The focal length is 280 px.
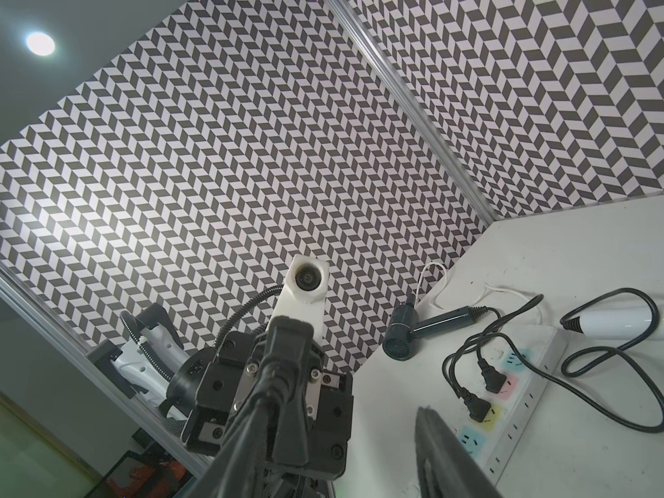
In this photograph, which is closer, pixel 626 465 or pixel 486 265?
pixel 626 465

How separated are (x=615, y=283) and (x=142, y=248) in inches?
33.42

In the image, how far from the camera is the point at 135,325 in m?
0.355

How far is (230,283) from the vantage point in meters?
0.668

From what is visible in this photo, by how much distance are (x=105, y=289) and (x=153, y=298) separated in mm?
99

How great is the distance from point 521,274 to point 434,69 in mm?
464

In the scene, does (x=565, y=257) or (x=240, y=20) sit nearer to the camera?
(x=565, y=257)

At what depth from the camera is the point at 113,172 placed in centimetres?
61.7

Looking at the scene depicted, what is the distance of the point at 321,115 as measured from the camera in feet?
2.420

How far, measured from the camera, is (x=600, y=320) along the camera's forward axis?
1.091 feet

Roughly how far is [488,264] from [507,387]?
350mm

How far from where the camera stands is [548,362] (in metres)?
0.343

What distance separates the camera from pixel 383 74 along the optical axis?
0.769 meters

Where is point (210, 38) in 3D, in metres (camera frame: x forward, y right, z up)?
(0.679, -0.292, 0.470)

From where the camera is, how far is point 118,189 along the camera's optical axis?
2.026 ft

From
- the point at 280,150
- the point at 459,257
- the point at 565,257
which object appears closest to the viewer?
the point at 565,257

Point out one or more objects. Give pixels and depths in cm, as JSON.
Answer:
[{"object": "white power strip", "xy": [513, 389], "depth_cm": 33.9}, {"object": "black plug", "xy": [478, 407], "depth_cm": 34.0}]

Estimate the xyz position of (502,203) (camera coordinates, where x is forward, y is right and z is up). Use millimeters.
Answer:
(763, 458, 112)
